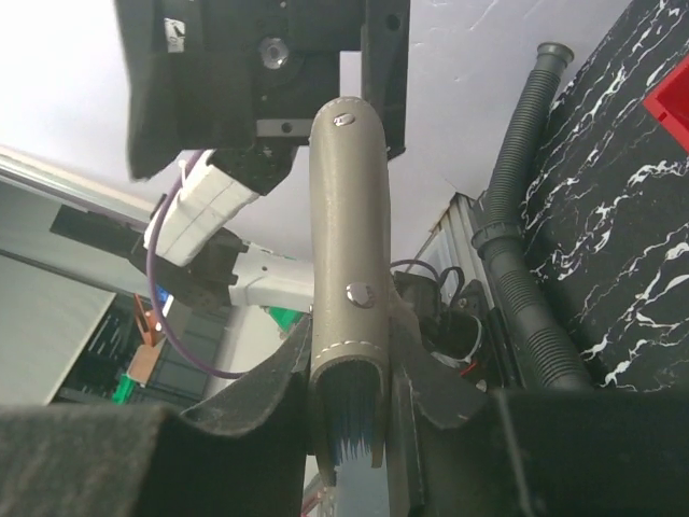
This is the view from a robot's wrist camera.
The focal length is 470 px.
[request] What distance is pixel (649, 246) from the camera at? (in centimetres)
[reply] 42.3 cm.
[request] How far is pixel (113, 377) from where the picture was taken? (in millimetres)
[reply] 2829 mm.
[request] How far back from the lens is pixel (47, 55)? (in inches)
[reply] 29.2 in.
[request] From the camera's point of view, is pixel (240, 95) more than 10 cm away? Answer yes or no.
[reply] Yes.
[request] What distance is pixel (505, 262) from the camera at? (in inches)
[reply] 22.0 in.
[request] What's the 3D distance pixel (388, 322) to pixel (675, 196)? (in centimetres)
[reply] 42.2 cm.
